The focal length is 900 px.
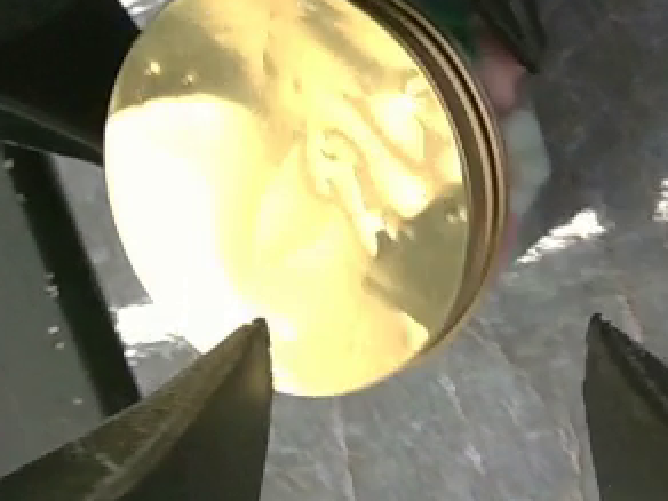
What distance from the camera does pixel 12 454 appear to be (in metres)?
0.344

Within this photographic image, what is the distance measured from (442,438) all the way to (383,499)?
3.2 cm

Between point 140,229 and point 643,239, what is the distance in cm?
11.4

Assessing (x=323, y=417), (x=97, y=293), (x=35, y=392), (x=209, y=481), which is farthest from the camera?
(x=35, y=392)

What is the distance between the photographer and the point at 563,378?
0.744ft

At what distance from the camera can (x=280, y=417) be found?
0.279m

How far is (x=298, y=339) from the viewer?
7.03 inches

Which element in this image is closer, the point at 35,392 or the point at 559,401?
the point at 559,401

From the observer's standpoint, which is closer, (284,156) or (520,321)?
(284,156)

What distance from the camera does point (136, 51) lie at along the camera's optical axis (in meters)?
0.178

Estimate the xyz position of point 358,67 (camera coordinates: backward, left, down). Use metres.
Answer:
(-0.157, -0.004, -0.032)

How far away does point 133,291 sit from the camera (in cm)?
29.4

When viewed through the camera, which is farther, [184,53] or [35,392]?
[35,392]

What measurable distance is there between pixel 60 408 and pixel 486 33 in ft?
0.711

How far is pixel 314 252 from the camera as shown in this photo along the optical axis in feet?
0.559

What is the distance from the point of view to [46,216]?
306mm

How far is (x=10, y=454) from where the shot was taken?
344mm

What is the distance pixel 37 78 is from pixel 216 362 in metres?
0.087

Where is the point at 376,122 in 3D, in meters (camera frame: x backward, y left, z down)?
(-0.158, -0.008, -0.023)

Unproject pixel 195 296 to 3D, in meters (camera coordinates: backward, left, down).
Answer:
(-0.187, 0.028, 0.009)

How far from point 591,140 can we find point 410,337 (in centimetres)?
7.4

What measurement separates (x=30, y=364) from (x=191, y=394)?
22.9 cm

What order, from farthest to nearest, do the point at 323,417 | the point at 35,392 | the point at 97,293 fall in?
the point at 35,392
the point at 97,293
the point at 323,417
